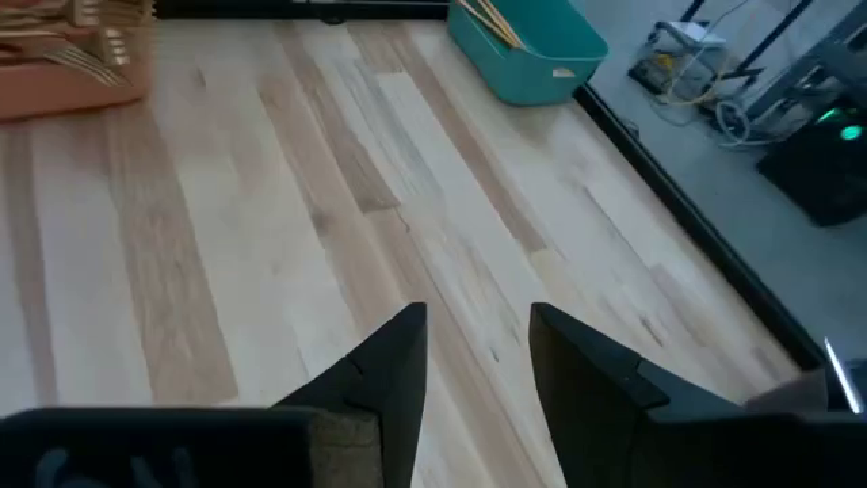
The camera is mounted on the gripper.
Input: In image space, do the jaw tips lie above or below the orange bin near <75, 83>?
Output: below
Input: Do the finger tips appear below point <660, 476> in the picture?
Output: no
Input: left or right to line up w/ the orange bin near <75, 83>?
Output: left
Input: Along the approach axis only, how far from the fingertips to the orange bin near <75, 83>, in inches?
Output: 10.3 in
